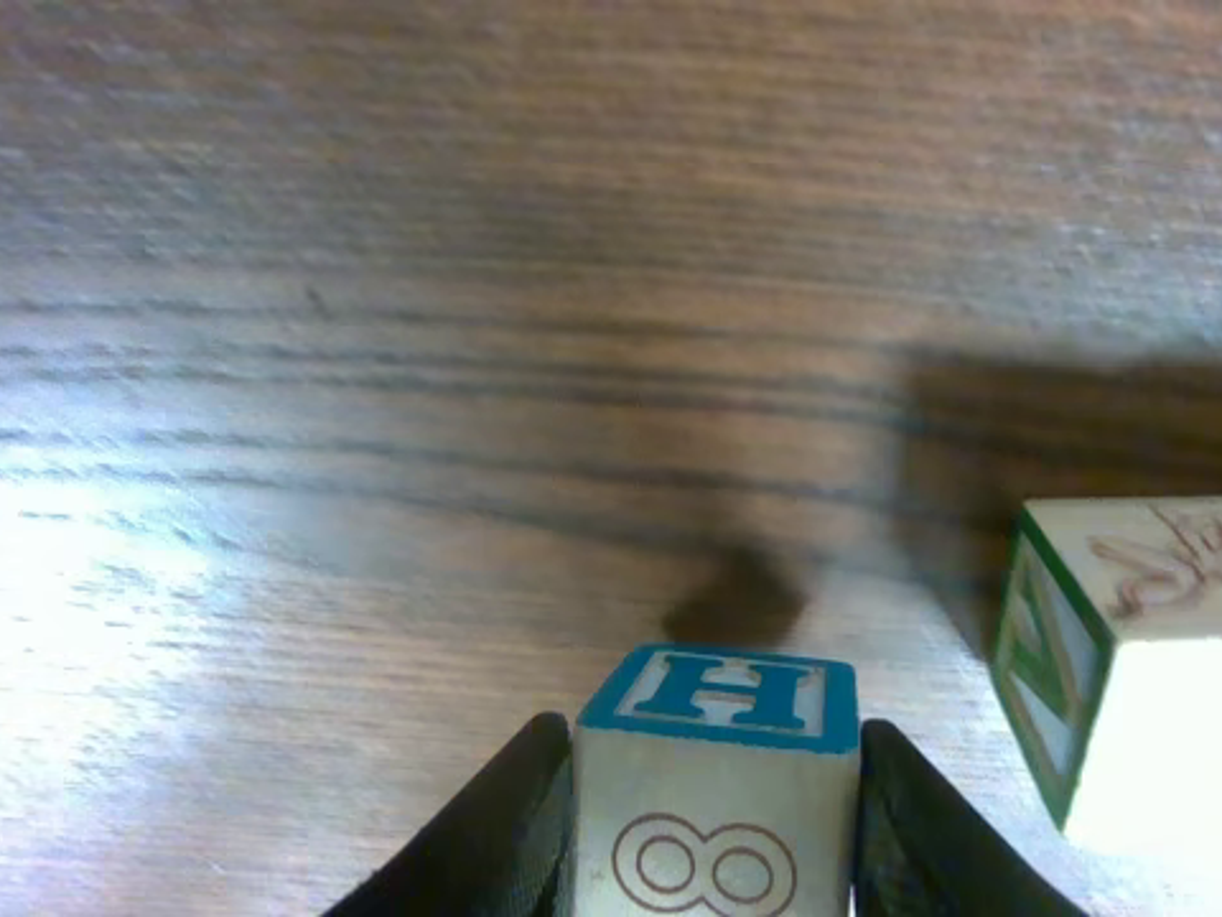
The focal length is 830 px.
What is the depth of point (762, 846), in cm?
8.2
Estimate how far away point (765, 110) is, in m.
0.087
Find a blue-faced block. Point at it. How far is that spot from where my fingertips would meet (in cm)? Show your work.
Where the fingertips would meet: pixel (706, 759), depth ~ 9.5 cm
Blue-faced block: pixel (719, 762), depth ~ 8.1 cm
Ahead = object depth - fingertip depth = 8.1 - 9.5 = -1.4 cm
Right of the fingertips ~ 0.1 cm
Down from the fingertips ~ -0.5 cm
Total distance = sqrt(ahead**2 + right**2 + down**2) = sqrt((-1.4)**2 + 0.1**2 + (-0.5)**2) = 1.5 cm
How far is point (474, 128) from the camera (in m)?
0.087
